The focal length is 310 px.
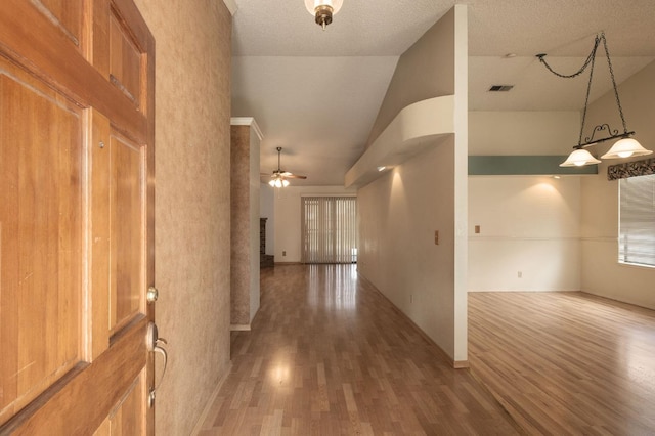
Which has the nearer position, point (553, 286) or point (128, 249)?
point (128, 249)

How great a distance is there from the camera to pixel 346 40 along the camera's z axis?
3988mm

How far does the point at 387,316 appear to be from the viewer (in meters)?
4.59

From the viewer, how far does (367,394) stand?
8.24 feet

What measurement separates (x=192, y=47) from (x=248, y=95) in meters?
3.50

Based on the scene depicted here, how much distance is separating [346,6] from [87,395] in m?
3.81

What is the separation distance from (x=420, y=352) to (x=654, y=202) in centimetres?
475

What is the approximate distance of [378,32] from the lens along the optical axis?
3.80m

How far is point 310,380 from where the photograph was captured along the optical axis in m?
2.73

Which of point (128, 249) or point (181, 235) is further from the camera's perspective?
point (181, 235)

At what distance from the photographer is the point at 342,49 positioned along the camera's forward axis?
4.22 meters

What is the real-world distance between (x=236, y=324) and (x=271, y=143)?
4305 mm

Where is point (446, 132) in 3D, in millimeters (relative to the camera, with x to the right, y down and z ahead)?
(1178, -844, 3055)

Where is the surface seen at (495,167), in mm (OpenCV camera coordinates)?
(3211, -966, 5898)

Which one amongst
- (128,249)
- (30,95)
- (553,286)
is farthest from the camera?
(553,286)

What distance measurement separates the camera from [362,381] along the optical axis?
2723 mm

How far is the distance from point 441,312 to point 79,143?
3.37m

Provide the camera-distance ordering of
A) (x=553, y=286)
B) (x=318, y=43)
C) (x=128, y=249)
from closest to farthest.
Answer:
(x=128, y=249)
(x=318, y=43)
(x=553, y=286)

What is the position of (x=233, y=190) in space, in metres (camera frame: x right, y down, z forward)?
(-1.25, -0.36, 4.12)

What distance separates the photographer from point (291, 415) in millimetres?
2250

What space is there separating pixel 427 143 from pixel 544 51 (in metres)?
2.56

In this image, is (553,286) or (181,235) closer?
(181,235)

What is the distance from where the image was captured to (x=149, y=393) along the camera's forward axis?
116 centimetres
